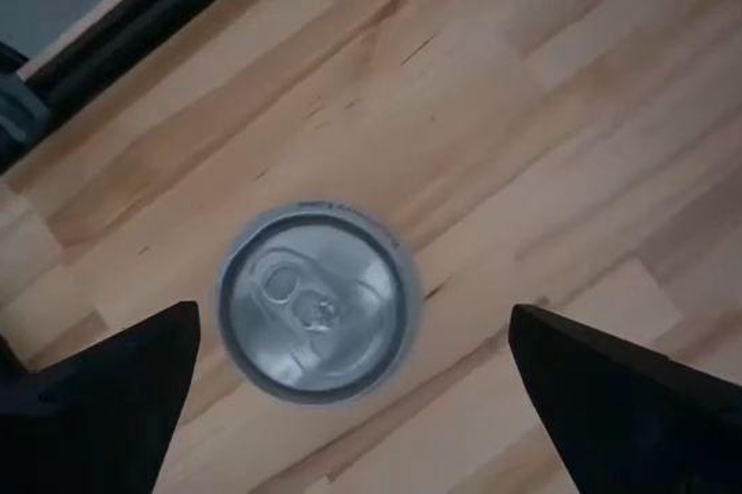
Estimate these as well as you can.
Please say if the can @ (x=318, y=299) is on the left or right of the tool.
left
